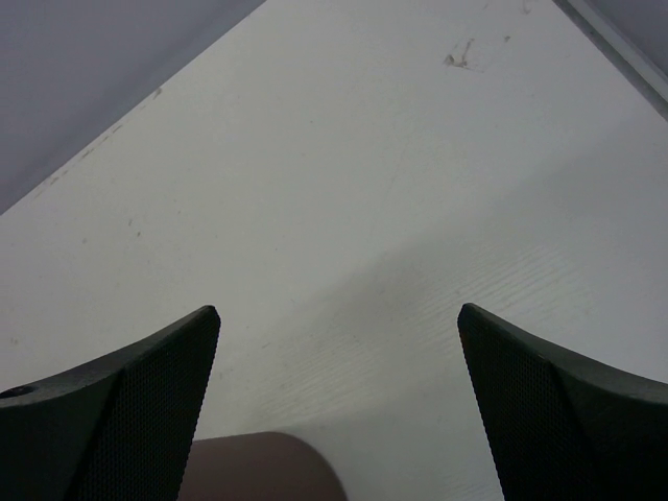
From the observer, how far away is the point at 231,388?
41.8 cm

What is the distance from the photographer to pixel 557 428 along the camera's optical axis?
81mm

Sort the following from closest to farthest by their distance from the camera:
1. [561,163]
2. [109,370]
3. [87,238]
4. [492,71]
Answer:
[109,370] < [561,163] < [492,71] < [87,238]

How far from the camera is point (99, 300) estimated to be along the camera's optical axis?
53.4 cm

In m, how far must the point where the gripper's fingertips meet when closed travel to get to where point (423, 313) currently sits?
0.221

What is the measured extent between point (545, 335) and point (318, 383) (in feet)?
0.651

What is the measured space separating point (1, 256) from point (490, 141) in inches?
29.54

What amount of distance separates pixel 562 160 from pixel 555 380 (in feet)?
1.024

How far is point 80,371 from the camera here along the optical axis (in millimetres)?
89

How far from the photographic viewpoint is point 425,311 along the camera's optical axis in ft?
1.169

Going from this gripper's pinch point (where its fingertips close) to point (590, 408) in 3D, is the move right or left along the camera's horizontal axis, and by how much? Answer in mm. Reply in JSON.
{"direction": "right", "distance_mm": 44}

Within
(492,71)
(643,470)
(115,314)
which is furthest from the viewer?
(115,314)

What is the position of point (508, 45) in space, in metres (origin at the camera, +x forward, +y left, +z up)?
(0.384, -0.157, 0.200)

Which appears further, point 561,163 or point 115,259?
point 115,259

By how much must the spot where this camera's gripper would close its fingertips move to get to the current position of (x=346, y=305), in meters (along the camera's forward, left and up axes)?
(0.239, -0.005, -0.028)

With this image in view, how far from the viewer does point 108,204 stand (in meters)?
0.575

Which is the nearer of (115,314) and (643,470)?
(643,470)

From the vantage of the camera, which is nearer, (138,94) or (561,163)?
(561,163)

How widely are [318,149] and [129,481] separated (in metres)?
0.394

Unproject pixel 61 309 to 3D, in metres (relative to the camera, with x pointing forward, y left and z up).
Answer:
(0.563, 0.390, -0.073)

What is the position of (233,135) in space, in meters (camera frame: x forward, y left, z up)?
(0.504, 0.134, 0.150)

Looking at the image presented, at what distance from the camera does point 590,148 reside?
332 millimetres

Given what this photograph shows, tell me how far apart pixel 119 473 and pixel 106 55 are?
0.645 m

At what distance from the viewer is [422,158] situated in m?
0.392

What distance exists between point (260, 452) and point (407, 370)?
13.6 centimetres

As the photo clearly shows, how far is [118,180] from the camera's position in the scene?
1.893ft

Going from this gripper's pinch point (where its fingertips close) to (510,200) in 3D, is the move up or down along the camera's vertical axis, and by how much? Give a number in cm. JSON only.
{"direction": "up", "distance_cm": 6.6}
